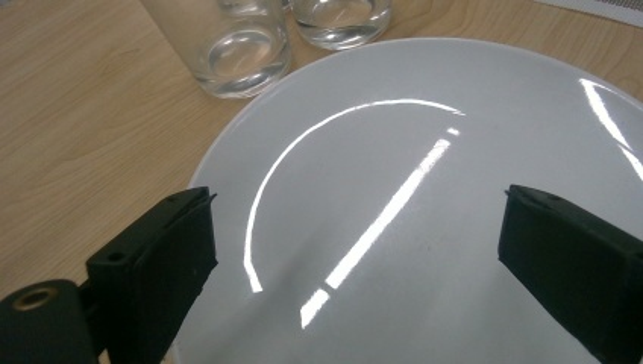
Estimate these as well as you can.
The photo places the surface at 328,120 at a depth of 17 cm.
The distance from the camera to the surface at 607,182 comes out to 13 cm.
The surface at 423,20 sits 21 cm from the camera.
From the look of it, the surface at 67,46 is 26 cm from the camera.
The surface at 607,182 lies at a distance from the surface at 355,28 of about 15 cm.
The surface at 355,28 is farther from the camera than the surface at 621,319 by 14 cm.
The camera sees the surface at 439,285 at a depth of 12 cm.
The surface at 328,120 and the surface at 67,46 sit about 24 cm from each other.
